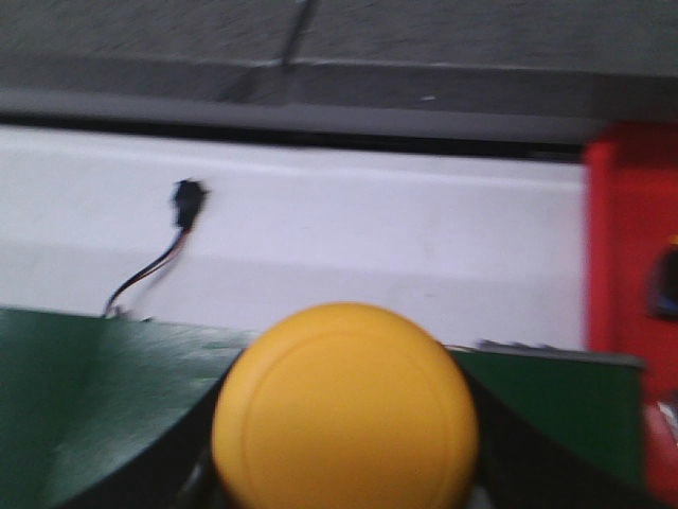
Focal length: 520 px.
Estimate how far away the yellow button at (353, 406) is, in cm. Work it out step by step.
Actual size ≈ 4.1 cm
Edges: (217, 406), (473, 406)
Size in pixels = 473 - 217 = 256 px
Distance from the camera = focal length · actual size / size in pixels = 520 · 4.1 / 256 = 8.3 cm
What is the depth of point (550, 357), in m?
0.251
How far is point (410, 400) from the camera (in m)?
0.078
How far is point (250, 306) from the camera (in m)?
0.365
